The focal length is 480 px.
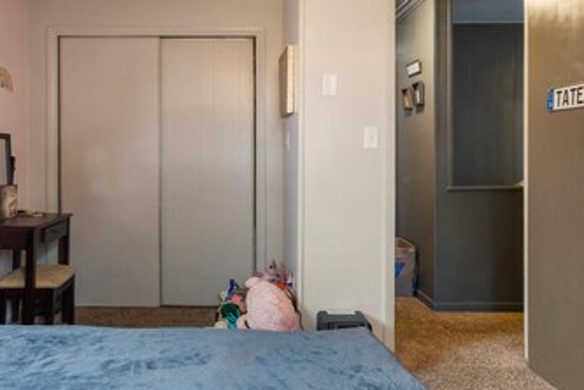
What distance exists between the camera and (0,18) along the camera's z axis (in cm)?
287

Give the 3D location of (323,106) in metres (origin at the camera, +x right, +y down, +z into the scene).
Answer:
(0.15, -0.48, 2.58)

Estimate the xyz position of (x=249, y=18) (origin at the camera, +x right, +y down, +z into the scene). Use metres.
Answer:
(-0.32, -1.30, 3.45)

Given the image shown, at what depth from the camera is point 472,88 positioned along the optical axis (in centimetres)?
384

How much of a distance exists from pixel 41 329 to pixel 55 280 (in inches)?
53.5

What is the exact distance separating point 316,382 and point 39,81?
3122 mm

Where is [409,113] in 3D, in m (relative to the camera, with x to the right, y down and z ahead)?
(0.98, -0.71, 4.20)

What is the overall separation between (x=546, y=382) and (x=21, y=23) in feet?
12.7

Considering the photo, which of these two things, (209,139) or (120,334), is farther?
(209,139)

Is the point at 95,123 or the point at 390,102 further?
the point at 95,123

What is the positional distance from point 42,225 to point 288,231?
1.51m

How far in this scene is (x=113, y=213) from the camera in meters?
3.45

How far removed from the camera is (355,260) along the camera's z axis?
8.73 feet

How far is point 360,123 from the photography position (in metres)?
2.61

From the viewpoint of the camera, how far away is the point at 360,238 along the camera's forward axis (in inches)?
105

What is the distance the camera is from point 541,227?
8.47 ft

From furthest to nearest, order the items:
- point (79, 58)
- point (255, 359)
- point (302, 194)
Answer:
1. point (79, 58)
2. point (302, 194)
3. point (255, 359)

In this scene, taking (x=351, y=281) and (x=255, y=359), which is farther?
(x=351, y=281)

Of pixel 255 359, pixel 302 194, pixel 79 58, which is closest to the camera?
pixel 255 359

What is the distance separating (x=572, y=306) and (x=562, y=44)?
121cm

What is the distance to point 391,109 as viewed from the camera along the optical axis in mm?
2612

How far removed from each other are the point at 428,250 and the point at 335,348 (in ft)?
8.88

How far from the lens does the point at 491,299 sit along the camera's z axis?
3822 mm
